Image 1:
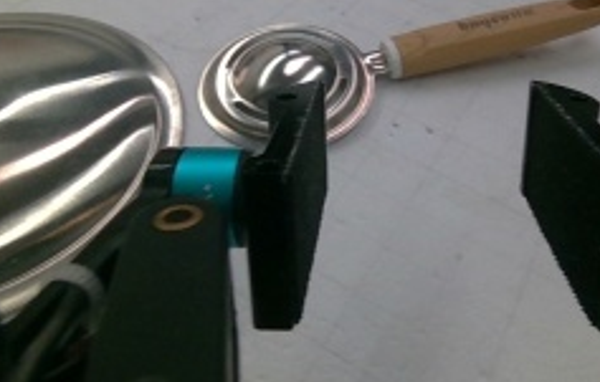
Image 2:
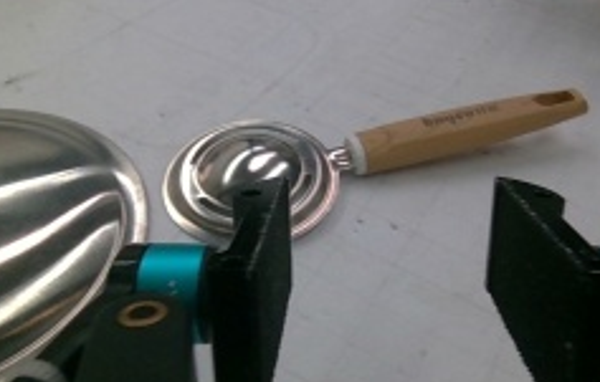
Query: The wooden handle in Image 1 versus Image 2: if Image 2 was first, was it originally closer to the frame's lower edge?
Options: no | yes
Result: yes
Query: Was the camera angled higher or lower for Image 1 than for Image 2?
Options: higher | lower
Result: lower
